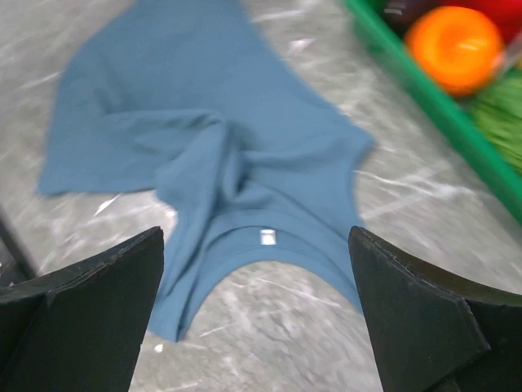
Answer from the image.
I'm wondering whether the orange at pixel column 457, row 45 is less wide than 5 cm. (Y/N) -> N.
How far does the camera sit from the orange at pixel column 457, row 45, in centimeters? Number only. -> 30.0
